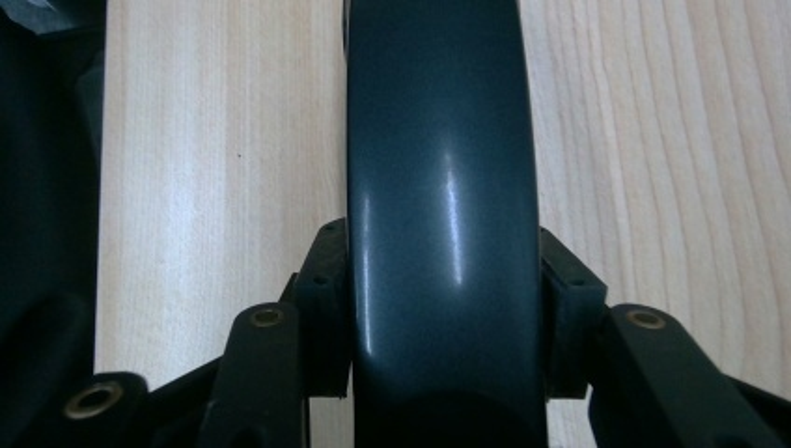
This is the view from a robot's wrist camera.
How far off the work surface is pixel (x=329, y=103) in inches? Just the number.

0.0

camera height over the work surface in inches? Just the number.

6.0

